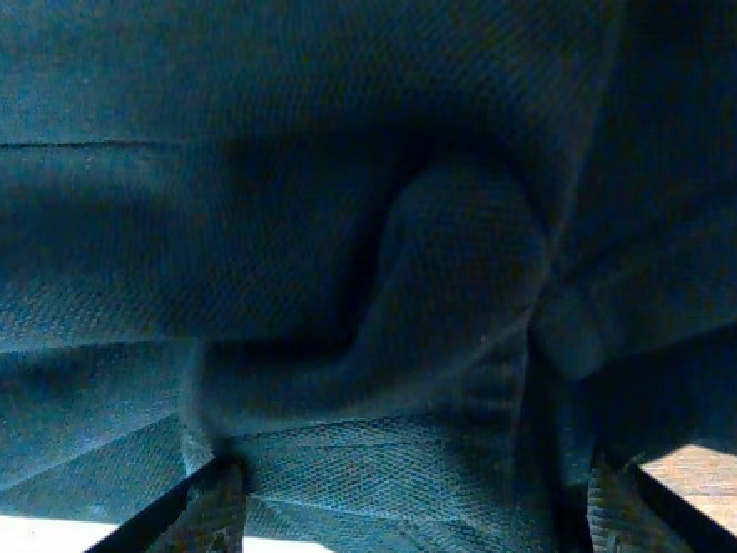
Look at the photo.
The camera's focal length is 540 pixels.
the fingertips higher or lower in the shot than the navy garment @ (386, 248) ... lower
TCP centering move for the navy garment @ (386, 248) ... left by 0.3 centimetres, up by 4.6 centimetres
